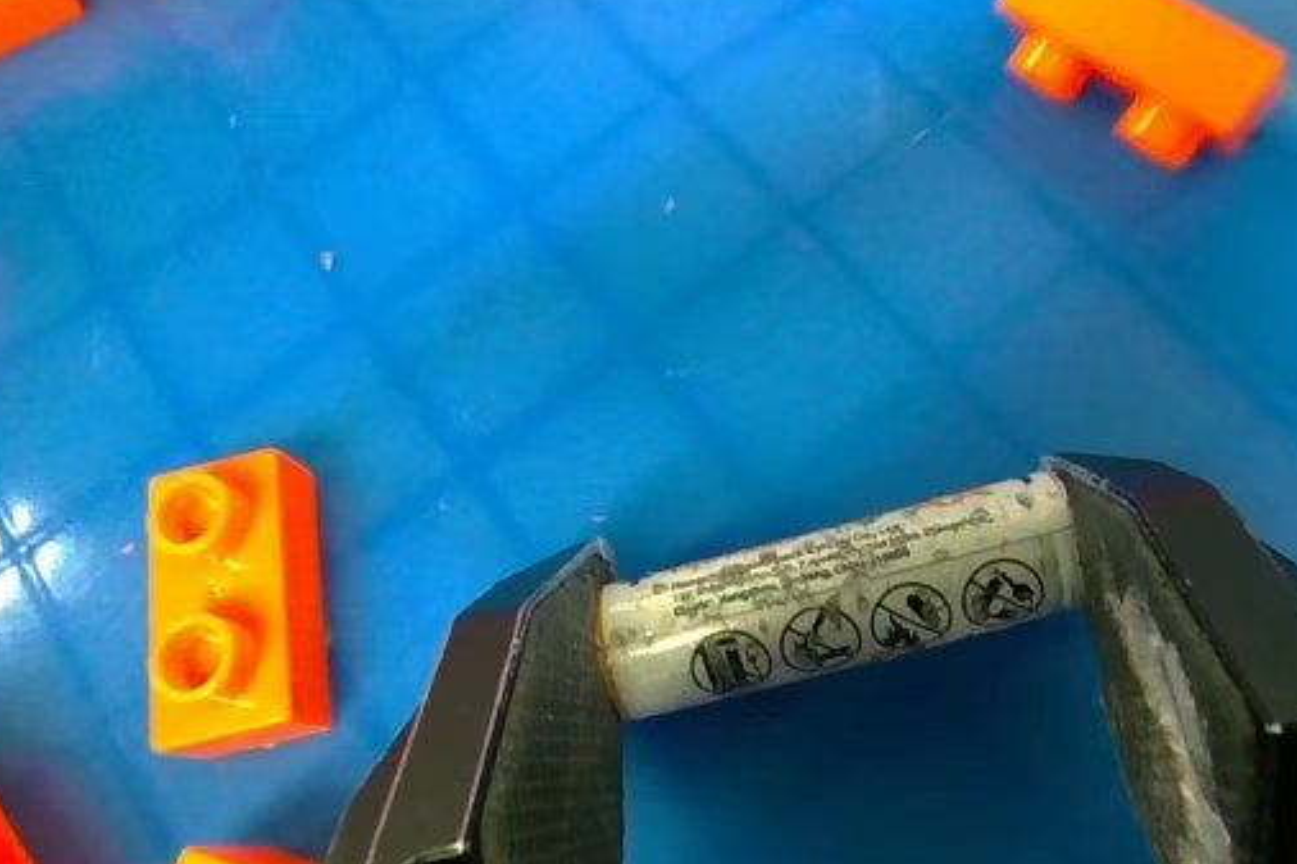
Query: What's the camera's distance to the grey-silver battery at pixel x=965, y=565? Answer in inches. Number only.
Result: 3.7
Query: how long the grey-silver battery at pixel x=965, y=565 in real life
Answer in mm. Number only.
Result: 46
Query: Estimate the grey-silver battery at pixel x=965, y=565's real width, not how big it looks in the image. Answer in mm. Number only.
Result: 13
